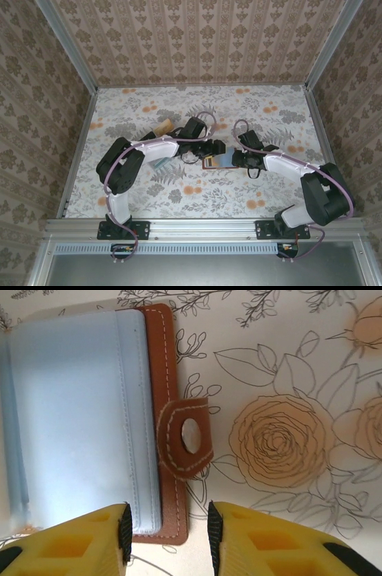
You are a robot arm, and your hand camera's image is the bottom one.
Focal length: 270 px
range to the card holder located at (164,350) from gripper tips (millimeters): 65
